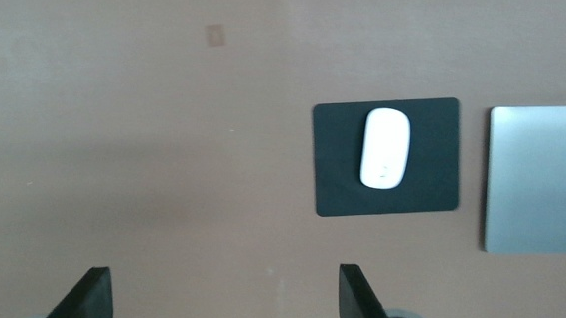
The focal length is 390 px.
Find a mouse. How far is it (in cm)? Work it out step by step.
Pixel: (388, 130)
Endpoints: (381, 188), (390, 109)
Apparent size = √((390 - 381)² + (188 - 109)²) = 80 px
Physical size ≈ 11.0 cm
Distance = focal length × physical size / apparent size = 390 × 11.0 / 80 = 53.6 cm
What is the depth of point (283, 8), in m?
0.528
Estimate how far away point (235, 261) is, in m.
0.568
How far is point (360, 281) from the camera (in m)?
0.133
